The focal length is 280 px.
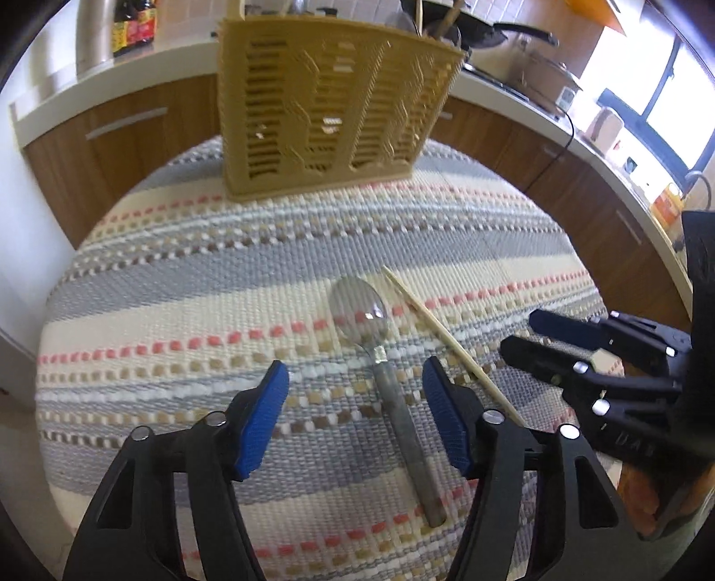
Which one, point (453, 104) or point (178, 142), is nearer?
point (178, 142)

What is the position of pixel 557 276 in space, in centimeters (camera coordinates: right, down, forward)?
(22.4, -2.3, 24.9)

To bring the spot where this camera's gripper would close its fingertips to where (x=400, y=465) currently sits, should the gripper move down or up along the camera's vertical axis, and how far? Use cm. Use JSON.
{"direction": "down", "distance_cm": 5.9}

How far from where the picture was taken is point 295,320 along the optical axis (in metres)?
0.161

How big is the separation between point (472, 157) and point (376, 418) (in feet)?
2.001

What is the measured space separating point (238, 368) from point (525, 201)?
38.2cm

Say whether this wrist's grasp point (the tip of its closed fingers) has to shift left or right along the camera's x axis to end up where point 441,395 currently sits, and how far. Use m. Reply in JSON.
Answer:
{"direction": "right", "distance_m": 0.032}

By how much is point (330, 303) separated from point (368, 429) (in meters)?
0.080

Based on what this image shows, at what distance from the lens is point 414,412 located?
0.148 m

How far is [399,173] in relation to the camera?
25.0 centimetres

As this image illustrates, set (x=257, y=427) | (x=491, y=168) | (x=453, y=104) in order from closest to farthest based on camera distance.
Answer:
(x=257, y=427) → (x=453, y=104) → (x=491, y=168)

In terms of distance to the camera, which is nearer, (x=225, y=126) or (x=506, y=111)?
(x=225, y=126)

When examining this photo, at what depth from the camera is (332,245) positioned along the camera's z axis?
195 millimetres

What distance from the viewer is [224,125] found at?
14.3cm

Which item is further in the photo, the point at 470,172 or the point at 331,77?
the point at 470,172

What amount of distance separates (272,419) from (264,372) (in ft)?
0.164

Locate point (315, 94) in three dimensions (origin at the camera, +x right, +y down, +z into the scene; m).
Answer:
(-0.027, -0.132, 0.142)

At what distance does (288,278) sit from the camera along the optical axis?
0.571 ft

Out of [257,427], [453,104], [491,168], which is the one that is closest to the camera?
[257,427]

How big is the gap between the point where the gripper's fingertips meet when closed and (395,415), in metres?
0.041

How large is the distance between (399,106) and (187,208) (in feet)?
0.615

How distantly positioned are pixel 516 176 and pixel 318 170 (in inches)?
26.51

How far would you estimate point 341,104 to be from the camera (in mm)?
156

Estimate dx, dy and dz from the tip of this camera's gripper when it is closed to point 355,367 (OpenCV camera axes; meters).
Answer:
(-0.001, 0.006, 0.024)

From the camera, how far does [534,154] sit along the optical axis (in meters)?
0.549

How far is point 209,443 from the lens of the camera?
63mm

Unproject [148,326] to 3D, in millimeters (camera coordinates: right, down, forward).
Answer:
(-131, 18, 135)
